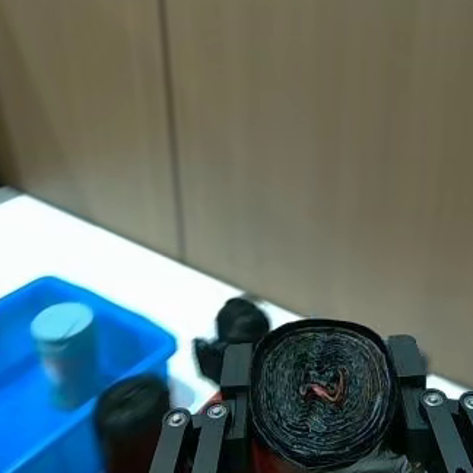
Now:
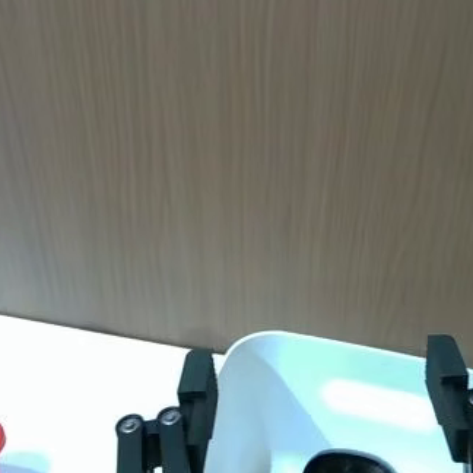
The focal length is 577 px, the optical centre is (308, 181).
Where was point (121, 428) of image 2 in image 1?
on the gripper
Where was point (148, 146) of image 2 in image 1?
out of view
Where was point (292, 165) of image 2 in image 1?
out of view
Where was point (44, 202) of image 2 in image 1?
[457, 260]
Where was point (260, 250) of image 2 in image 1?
out of view
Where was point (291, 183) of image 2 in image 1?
out of view
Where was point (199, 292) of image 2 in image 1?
out of view
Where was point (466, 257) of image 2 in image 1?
out of view
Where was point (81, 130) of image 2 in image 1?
out of view
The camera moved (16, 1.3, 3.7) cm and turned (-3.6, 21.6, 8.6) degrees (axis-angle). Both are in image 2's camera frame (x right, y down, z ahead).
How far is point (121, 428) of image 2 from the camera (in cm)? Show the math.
In image 1: it moves with the camera, so can't triangulate
Depth ~ 13.5 cm
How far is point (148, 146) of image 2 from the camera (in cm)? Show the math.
In image 1: out of view, so can't triangulate
Depth ~ 42.8 cm
